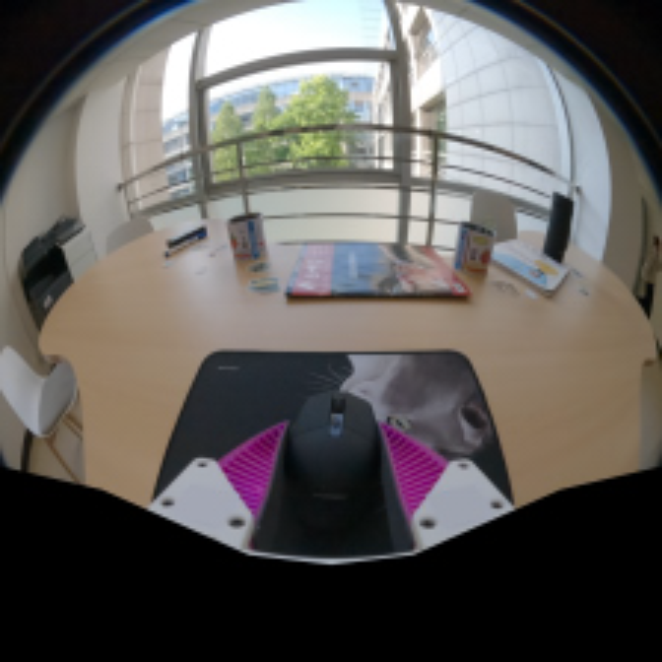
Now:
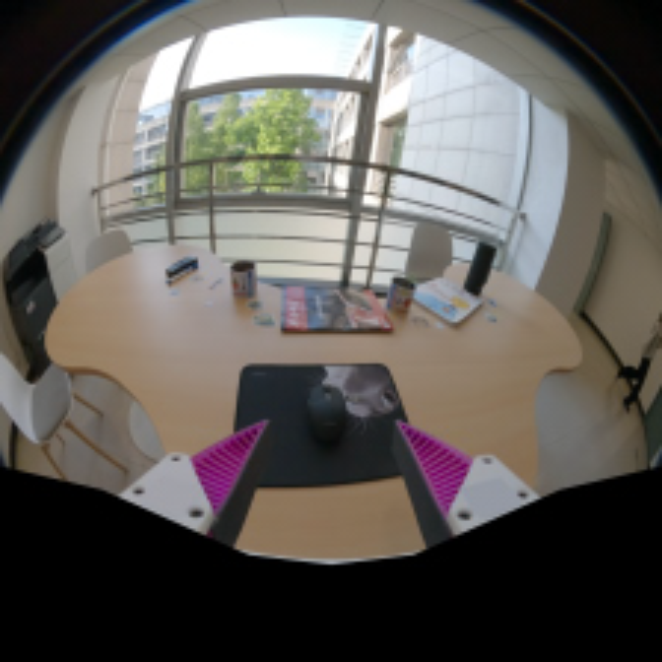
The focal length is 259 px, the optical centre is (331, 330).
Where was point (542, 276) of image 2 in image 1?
[604, 255]
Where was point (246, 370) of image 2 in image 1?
[210, 361]
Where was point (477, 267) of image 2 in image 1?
[556, 225]
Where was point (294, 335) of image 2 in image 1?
[307, 303]
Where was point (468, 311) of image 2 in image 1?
[559, 279]
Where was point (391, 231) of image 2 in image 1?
[447, 203]
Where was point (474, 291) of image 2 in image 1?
[555, 256]
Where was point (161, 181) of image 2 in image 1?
[188, 168]
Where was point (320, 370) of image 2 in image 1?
[340, 362]
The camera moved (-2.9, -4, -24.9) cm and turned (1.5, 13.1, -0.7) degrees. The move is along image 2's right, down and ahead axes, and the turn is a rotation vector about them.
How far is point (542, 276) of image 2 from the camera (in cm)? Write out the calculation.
Match in image 1: (604, 255)
Lens distortion: too large to triangulate
Depth by eye ≈ 163.1 cm
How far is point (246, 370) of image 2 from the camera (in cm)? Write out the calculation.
Match in image 1: (210, 361)
Lens distortion: too large to triangulate
Depth by eye ≈ 48.5 cm
